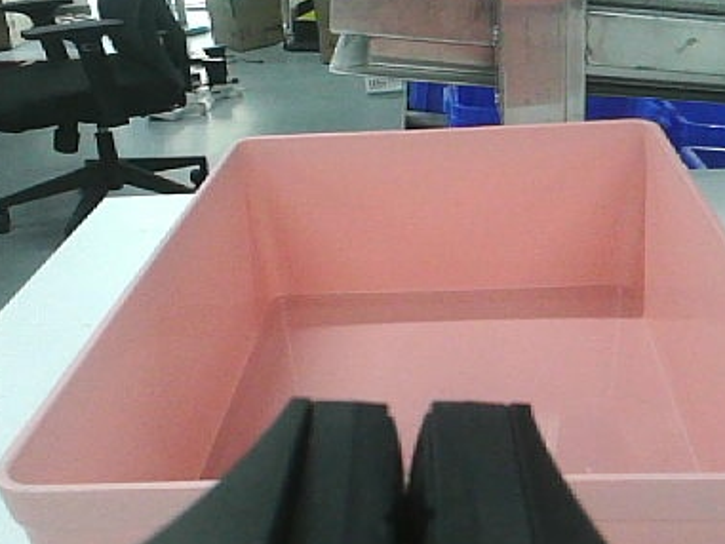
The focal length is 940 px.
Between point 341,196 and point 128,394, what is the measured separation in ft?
0.699

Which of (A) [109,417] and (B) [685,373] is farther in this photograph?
(B) [685,373]

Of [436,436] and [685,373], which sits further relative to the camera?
[685,373]

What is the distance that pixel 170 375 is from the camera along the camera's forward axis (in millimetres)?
385

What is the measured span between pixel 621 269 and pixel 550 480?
0.451 meters

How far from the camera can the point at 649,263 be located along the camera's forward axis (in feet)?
1.627

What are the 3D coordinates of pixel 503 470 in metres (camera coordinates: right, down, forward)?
(0.014, 0.020, 0.097)

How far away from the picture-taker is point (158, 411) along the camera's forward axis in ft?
1.227

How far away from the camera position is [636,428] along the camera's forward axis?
40.9 cm

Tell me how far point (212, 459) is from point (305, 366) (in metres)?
0.073

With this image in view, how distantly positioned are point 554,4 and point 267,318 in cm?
30.4

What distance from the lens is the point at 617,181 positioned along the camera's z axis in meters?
0.509

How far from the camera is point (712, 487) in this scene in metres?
0.257

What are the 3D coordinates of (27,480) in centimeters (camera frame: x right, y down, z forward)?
(-9.9, 6.2, 28.6)

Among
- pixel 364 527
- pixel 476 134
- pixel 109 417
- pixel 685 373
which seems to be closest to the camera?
pixel 364 527

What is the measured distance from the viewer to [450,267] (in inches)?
21.38

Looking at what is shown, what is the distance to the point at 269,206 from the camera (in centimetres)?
53.4

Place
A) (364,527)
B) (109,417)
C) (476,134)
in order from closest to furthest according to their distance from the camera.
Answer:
(364,527) → (109,417) → (476,134)

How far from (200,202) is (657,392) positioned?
0.230m

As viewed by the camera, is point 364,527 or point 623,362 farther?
point 623,362

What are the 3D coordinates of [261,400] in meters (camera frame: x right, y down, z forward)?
(-0.049, 0.063, 0.462)

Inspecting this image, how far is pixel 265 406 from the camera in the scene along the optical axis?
460 millimetres

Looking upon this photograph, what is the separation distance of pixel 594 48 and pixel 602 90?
5.1 cm
